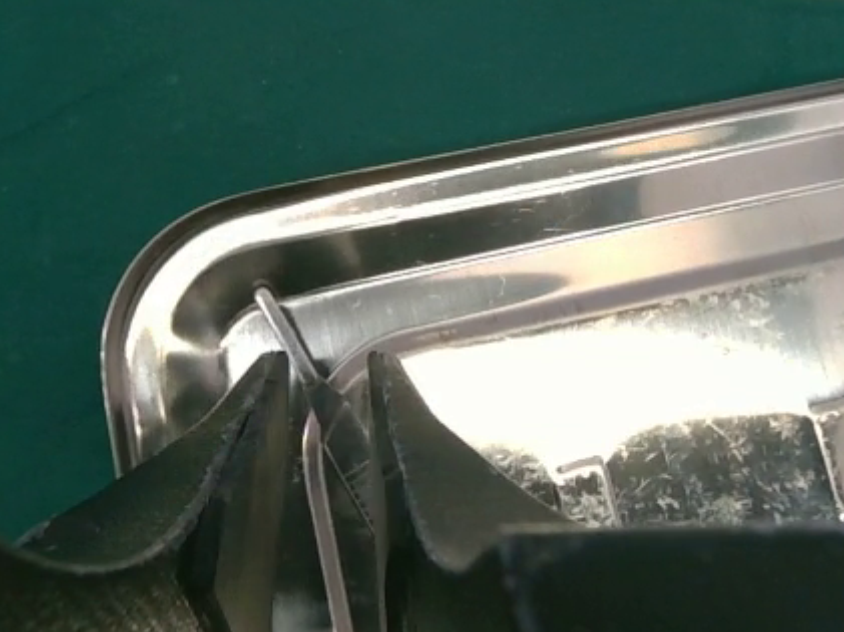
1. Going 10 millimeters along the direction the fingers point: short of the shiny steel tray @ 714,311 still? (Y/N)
Y
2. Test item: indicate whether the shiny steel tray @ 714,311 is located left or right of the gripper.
Hmm, right.
